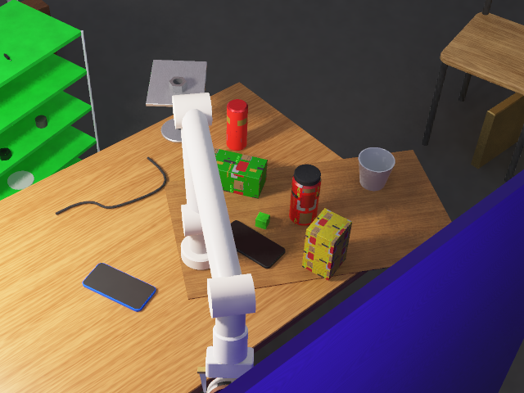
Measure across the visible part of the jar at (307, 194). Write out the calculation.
Actual size ≈ 6.4 cm
Edge pixels: (290, 193), (318, 196)
Size in pixels = √((318 - 290)² + (196 - 193)²) = 28 px
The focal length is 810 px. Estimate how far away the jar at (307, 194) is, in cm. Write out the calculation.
Depth = focal length · actual size / size in pixels = 810 · 6.4 / 28 = 185.1 cm
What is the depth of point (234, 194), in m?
1.972
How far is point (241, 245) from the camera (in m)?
1.846
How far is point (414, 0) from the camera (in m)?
4.297
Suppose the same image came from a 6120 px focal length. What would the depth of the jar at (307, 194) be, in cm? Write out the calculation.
Depth = focal length · actual size / size in pixels = 6120 · 6.4 / 28 = 1398.9 cm
